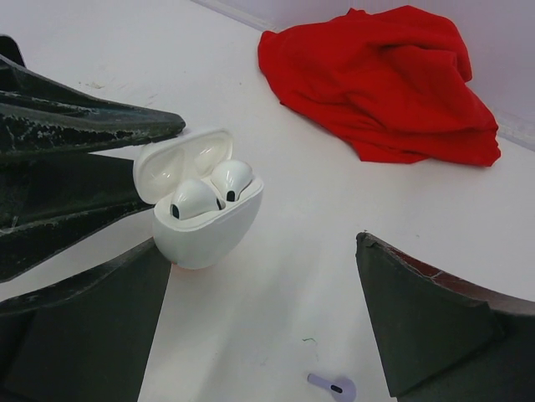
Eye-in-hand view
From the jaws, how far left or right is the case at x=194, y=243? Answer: left 2.4 centimeters
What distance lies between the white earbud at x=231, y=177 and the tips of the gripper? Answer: about 4.1 centimeters
